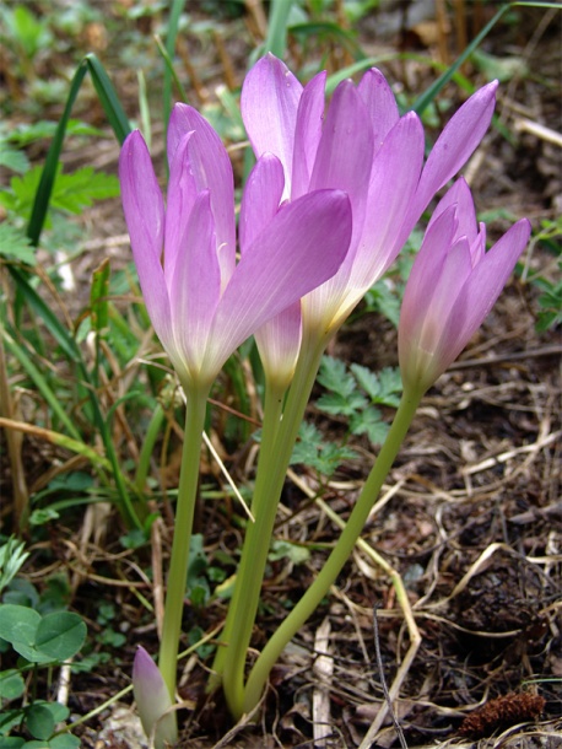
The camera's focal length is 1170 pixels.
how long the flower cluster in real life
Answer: 17.7 centimeters.
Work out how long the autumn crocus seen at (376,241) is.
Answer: 16.7 centimeters.
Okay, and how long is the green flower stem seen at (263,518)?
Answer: 10.6 centimeters.
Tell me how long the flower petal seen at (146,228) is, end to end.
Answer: 5.4 centimeters.
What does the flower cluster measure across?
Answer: 8.8 centimeters.
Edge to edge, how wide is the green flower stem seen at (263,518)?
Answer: 0.7 centimeters.
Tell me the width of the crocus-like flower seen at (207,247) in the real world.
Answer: 5.8 centimeters.
